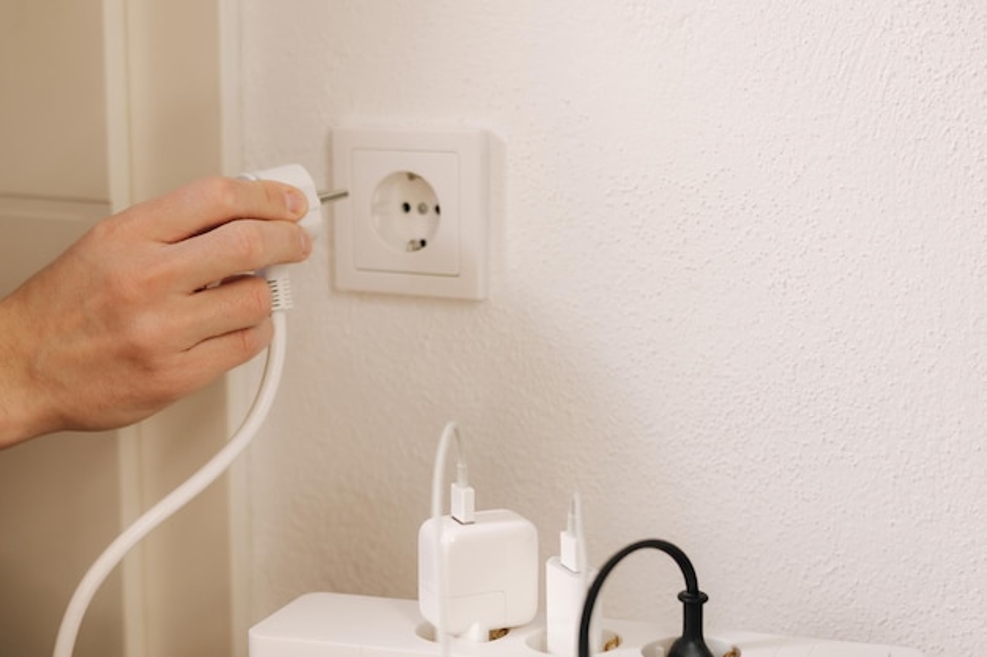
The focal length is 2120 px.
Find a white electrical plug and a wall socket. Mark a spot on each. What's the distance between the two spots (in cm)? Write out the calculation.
White electrical plug: pixel (305, 222), depth ≈ 95.4 cm
Wall socket: pixel (412, 211), depth ≈ 101.4 cm
Gap in the image plane ≈ 4.7 cm
Depth gap = 101.4 - 95.4 = 6.0 cm
Straight-line distance = sqrt(gap in the image plane^2 + depth gap^2) = sqrt(4.7^2 + 6.0^2) = 7.6 cm
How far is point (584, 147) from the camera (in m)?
0.974
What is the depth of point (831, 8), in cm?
92.1
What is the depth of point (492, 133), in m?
0.991
